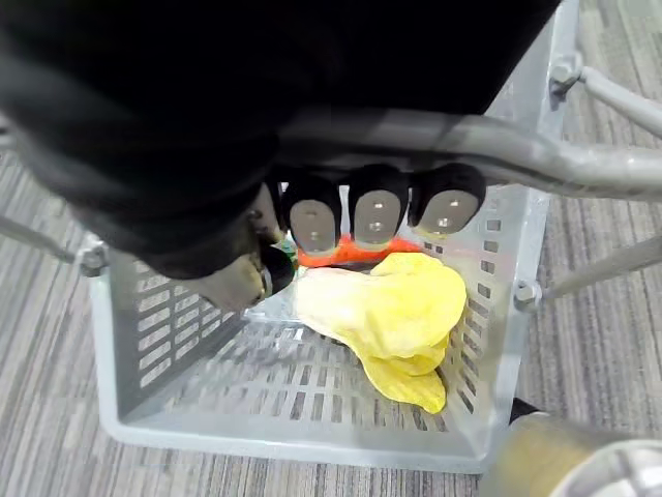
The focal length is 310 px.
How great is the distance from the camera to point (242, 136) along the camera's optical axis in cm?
5.4

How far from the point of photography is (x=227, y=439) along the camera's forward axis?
0.714 feet

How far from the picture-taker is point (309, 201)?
8.8 cm

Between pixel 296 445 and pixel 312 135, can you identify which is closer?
pixel 312 135

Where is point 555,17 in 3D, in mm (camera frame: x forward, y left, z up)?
(139, -106, 111)

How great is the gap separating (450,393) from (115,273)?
0.888ft

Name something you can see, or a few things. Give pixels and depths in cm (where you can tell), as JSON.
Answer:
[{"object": "grey basket", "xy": [289, 439], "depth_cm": 21.9}, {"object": "orange carrot", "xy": [352, 253]}, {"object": "wrinkled yellow vegetable", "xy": [389, 307]}]

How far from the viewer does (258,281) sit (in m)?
0.098

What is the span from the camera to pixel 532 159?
0.237ft

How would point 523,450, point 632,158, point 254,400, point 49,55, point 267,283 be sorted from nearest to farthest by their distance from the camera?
point 49,55 < point 632,158 < point 267,283 < point 523,450 < point 254,400

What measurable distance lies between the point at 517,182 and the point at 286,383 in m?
0.248

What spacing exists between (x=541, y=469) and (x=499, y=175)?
0.156 meters

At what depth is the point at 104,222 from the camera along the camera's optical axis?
0.060 m

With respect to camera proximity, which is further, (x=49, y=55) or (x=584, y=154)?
(x=584, y=154)

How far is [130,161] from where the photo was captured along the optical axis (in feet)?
0.164

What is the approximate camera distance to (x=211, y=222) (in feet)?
0.215

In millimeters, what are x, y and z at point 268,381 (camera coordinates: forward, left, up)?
(278, 48, -108)

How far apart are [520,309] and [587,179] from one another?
0.145 meters
